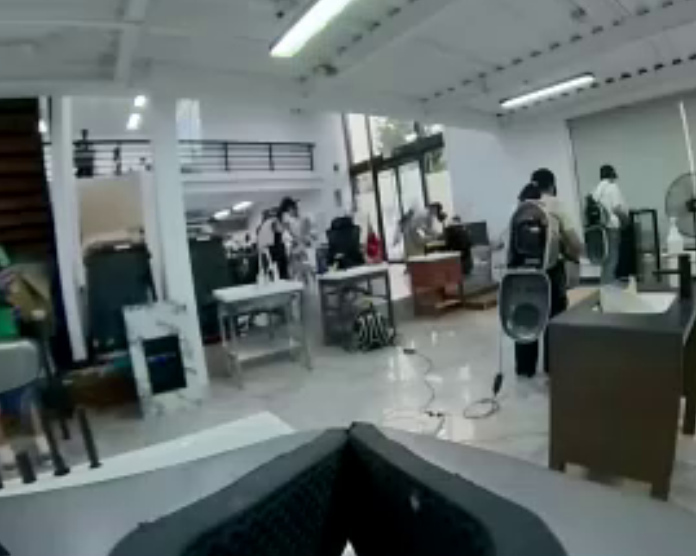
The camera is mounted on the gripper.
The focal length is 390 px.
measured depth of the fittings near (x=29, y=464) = 0.9 m
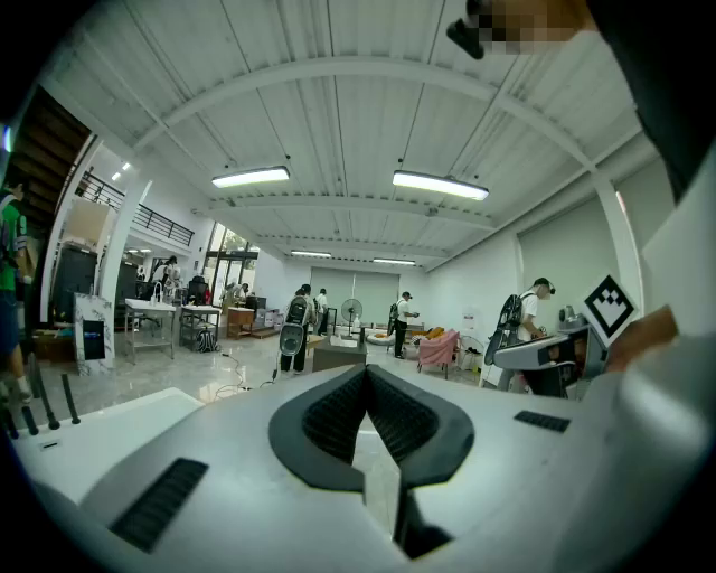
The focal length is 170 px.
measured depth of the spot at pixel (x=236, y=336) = 3.6 m
